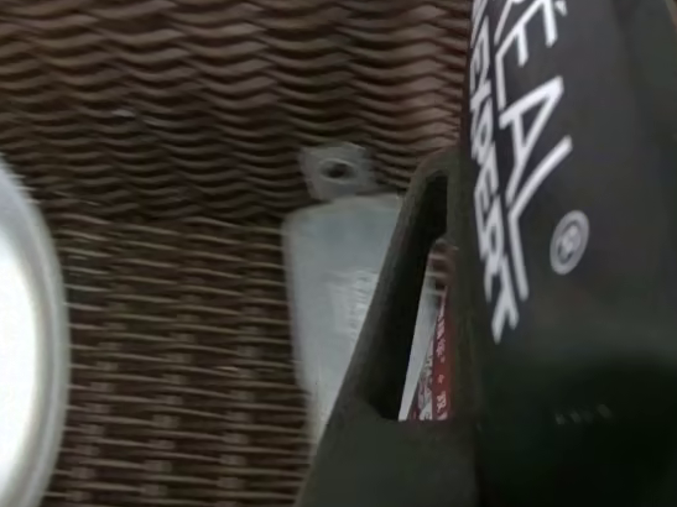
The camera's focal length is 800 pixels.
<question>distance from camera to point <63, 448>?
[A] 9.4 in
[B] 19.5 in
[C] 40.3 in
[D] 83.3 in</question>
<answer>A</answer>
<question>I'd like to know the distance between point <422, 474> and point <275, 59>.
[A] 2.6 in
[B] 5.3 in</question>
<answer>B</answer>
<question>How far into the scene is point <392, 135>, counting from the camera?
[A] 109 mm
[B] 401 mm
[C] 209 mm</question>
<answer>C</answer>
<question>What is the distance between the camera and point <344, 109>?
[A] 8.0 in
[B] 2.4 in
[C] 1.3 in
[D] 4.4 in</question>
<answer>A</answer>
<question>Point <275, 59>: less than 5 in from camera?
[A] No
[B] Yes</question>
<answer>A</answer>
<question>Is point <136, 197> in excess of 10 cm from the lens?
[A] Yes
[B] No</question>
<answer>A</answer>
